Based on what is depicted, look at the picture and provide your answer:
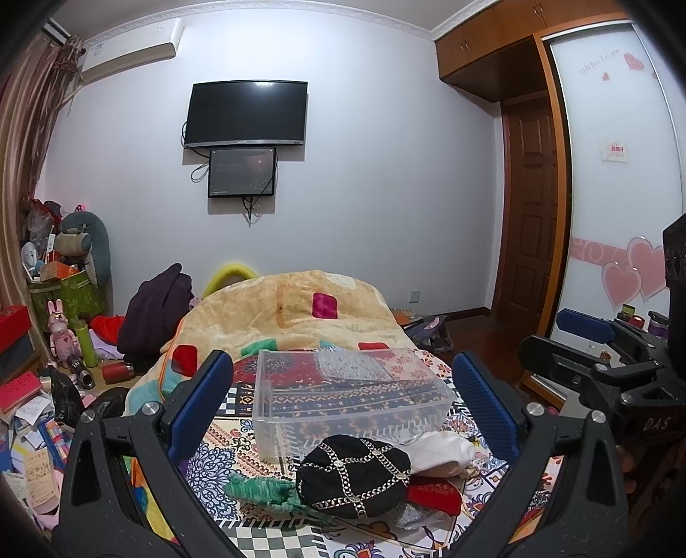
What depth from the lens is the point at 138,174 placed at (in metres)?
1.175

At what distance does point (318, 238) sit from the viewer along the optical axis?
1648 mm

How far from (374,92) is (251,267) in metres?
1.449

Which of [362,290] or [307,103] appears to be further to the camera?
[307,103]

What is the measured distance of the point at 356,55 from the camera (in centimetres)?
138.4

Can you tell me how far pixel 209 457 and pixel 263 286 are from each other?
640 mm

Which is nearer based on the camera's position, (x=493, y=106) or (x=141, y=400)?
(x=141, y=400)

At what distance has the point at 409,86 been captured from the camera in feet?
5.096

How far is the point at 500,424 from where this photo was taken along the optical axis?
0.066m

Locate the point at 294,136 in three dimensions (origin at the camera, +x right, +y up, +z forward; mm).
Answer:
(-289, 823, 1369)

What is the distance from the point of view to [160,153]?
1.196 meters

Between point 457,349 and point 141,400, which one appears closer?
point 141,400

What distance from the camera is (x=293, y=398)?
0.386 m

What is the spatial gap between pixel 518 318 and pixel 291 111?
2278 millimetres

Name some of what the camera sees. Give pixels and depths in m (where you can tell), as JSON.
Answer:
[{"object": "clear box", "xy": [347, 399]}, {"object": "quilt", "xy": [296, 313], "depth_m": 0.801}]

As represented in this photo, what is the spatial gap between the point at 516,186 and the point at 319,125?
1.674m

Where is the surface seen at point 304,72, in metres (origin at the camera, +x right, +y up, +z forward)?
(-0.256, 1.334, 1.330)

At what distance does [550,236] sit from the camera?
1.510 m
